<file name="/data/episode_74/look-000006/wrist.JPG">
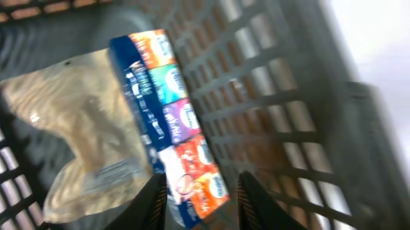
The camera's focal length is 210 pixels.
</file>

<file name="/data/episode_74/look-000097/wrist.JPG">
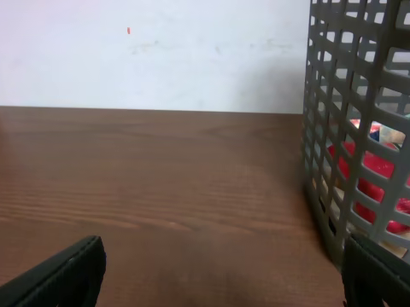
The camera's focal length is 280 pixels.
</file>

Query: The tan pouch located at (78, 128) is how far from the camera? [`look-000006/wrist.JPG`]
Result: 25.8 centimetres.
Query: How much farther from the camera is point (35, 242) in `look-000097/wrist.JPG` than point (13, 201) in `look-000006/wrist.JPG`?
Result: 8.3 centimetres.
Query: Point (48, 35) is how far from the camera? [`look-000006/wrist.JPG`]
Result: 28.1 centimetres.
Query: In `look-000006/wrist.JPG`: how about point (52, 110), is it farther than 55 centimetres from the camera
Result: No.
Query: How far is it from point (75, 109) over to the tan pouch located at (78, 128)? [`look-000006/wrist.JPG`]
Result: 2.6 centimetres.
